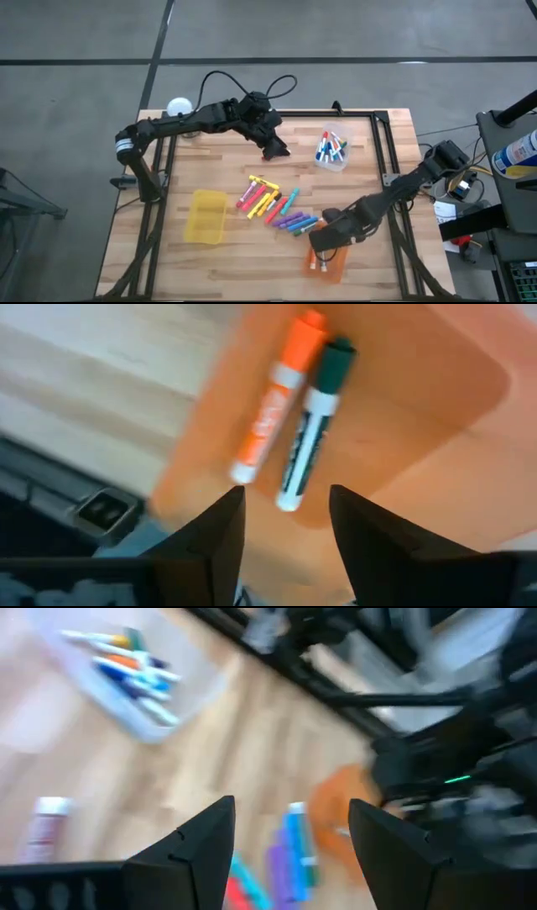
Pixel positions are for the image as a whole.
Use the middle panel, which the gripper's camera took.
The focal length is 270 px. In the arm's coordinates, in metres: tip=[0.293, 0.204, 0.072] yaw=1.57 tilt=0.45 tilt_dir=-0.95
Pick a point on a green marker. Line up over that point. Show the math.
Green marker: pixel (312, 422)
Going straight down, the gripper lands at: (325, 427)
Offset right in the image ≈ -0.007 m
Offset up in the image ≈ 0.003 m
Image right, in the arm's axes = (cos(yaw), sin(yaw)) = (cos(1.57), sin(1.57)) = (0.001, 1.000)
Image up, in the arm's axes = (-sin(yaw), cos(yaw)) = (-1.000, 0.001)
Move = offset right × image right + offset up × image up = -0.007 × (0.001, 1.000) + 0.003 × (-1.000, 0.001) = (-0.003, -0.007) m
Goal = tip + move = (0.293, 0.204) + (-0.003, -0.007) = (0.290, 0.197) m
Length of the move = √((-0.003)² + (-0.007)²) = 0.008 m
Lined up before the move (within 0.02 m)? 0.008 < 0.02, so yes
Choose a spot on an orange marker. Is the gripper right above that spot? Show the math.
Orange marker: pixel (273, 404)
Going straight down, the gripper lands at: (325, 427)
Offset right in the image ≈ -0.031 m
Offset up in the image ≈ 0.010 m
Image right, in the arm's axes = (cos(yaw), sin(yaw)) = (cos(1.57), sin(1.57)) = (0.001, 1.000)
Image up, in the arm's axes = (-sin(yaw), cos(yaw)) = (-1.000, 0.001)
Move = offset right × image right + offset up × image up = -0.031 × (0.001, 1.000) + 0.010 × (-1.000, 0.001) = (-0.010, -0.031) m
Goal = tip + move = (0.293, 0.204) + (-0.010, -0.031) = (0.283, 0.173) m
Length of the move = √((-0.010)² + (-0.031)²) = 0.033 m
Lined up (within 0.02 m)? 0.033 ≥ 0.02, so no
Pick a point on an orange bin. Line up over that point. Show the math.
Orange bin: pixel (402, 404)
Going straight down, the gripper lands at: (325, 427)
Offset right in the image ≈ 0.039 m
Offset up in the image ≈ 0.013 m
Image right, in the arm's axes = (cos(yaw), sin(yaw)) = (cos(1.57), sin(1.57)) = (0.001, 1.000)
Image up, in the arm's axes = (-sin(yaw), cos(yaw)) = (-1.000, 0.001)
Move = offset right × image right + offset up × image up = 0.039 × (0.001, 1.000) + 0.013 × (-1.000, 0.001) = (-0.013, 0.039) m
Goal = tip + move = (0.293, 0.204) + (-0.013, 0.039) = (0.280, 0.243) m
Length of the move = √((-0.013)² + 0.039²) = 0.041 m
Lined up before the move (within 0.02 m)? 0.041 ≥ 0.02, so no
